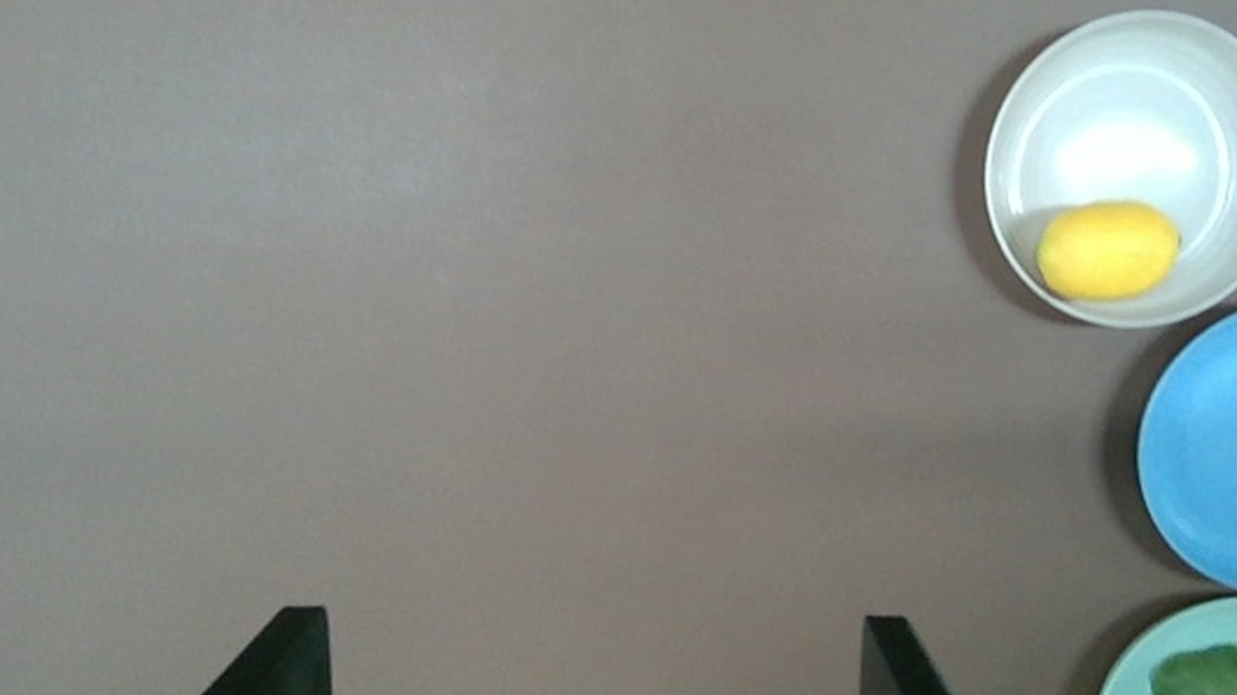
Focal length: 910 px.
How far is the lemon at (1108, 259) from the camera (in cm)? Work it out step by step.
True size ≈ 5.8 cm
Edges: (1108, 201), (1108, 297)
Size in pixels = 297 - 201 = 96 px
Depth = focal length · true size / size in pixels = 910 · 5.8 / 96 = 55.0 cm
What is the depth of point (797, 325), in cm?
60.7
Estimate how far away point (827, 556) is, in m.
0.626
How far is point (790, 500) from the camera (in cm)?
62.2
